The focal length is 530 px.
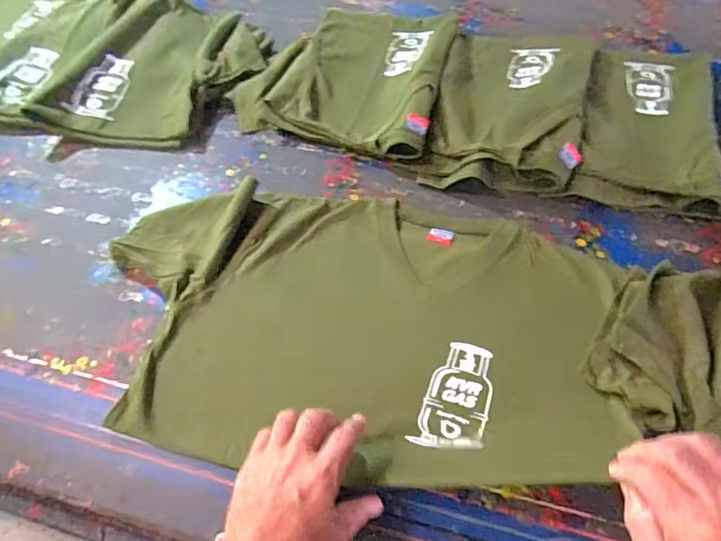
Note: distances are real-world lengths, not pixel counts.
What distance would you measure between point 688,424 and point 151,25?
96.2cm

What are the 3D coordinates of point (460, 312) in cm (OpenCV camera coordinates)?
(11.8, 5.0, 62.9)

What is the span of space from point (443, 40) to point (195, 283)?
568 mm

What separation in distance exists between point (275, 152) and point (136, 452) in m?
0.443

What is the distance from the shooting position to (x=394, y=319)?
632 mm

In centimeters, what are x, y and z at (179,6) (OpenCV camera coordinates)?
(-31.5, -45.9, 95.6)

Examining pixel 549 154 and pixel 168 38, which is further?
pixel 168 38

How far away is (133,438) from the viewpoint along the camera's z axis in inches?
21.91

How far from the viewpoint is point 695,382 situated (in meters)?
0.533

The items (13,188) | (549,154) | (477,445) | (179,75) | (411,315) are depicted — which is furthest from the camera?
(179,75)

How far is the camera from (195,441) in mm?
565

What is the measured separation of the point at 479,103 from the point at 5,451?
0.742 meters

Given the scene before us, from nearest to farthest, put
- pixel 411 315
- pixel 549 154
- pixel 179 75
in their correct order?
pixel 411 315 < pixel 549 154 < pixel 179 75

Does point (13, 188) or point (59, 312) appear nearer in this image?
point (59, 312)

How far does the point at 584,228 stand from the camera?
0.690 meters

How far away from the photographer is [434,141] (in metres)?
0.768

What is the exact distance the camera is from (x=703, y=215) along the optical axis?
66.1 cm

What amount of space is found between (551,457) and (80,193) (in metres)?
0.699

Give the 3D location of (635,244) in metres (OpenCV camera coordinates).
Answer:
(0.353, -0.033, 0.673)

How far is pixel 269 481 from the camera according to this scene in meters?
0.438

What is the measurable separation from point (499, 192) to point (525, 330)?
0.205 metres

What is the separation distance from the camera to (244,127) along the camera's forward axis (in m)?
0.811

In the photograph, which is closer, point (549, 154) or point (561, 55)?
point (549, 154)
